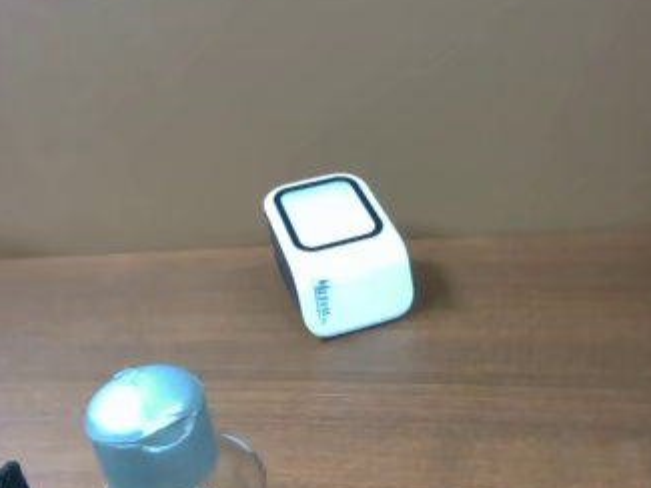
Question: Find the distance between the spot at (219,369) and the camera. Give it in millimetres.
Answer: approx. 475 millimetres

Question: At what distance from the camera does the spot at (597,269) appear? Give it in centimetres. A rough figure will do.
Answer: approx. 53 centimetres

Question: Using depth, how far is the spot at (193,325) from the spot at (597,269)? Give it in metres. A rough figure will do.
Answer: approx. 0.34 metres

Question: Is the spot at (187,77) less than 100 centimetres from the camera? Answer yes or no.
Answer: yes

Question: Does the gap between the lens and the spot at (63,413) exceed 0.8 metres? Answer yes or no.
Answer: no

